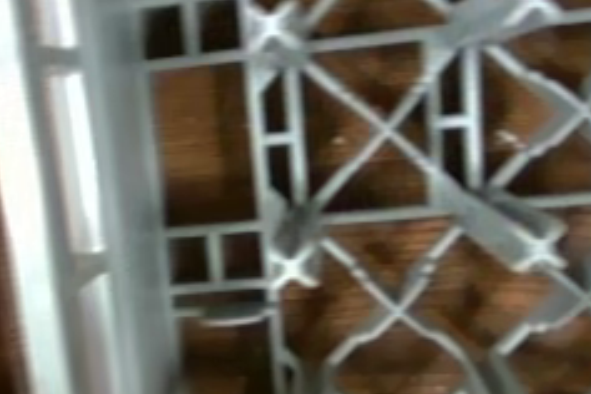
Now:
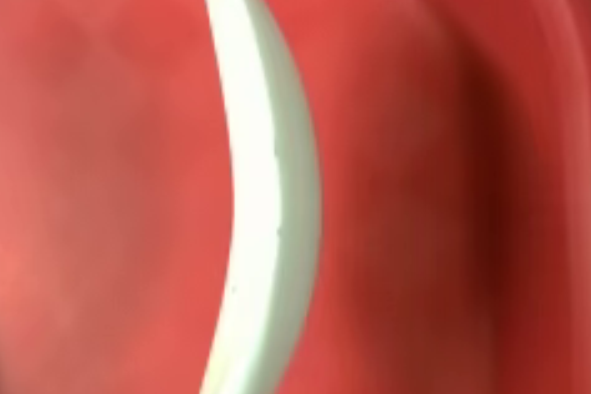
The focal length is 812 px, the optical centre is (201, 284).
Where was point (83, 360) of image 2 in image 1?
out of view
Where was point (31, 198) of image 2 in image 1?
out of view
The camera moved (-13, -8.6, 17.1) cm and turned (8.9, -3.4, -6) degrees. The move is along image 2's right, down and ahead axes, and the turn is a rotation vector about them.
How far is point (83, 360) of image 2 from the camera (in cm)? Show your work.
Same point in image 1: out of view, so can't triangulate
Depth ≈ 13.5 cm
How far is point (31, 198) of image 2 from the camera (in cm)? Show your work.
Same point in image 1: out of view, so can't triangulate
Depth ≈ 13.6 cm
